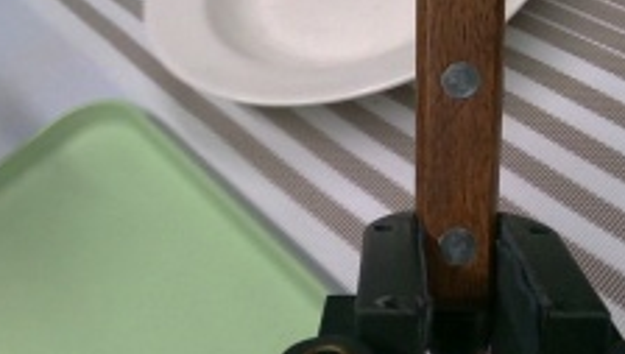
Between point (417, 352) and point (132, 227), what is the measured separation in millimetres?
240

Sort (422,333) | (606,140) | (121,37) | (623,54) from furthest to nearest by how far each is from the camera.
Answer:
1. (121,37)
2. (623,54)
3. (606,140)
4. (422,333)

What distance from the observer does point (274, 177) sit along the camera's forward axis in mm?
285

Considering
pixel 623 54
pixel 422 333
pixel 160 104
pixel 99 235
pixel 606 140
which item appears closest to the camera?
pixel 422 333

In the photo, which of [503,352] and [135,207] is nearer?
[503,352]

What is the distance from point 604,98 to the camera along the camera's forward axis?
25.2 centimetres

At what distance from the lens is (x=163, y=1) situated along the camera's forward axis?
13.15 inches

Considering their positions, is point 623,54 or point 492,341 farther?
point 623,54

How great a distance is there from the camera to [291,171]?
0.284 m

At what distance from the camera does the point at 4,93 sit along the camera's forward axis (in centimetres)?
39.1

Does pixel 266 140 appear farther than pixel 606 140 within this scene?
Yes

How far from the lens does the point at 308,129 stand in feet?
0.970

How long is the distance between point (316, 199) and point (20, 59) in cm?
24.0

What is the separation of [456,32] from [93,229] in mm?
251

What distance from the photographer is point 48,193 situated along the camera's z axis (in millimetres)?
323

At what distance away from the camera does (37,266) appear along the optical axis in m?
0.297

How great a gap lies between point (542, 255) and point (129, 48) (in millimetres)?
337

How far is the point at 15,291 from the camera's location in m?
0.292

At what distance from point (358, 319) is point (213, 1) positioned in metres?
0.294

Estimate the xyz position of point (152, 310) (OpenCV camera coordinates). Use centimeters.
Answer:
(-6.5, 5.6, 26.1)

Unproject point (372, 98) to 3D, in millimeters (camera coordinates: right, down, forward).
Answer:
(30, -37, 294)

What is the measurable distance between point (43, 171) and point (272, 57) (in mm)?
133

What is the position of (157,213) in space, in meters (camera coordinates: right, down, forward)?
(-0.070, 0.017, 0.291)
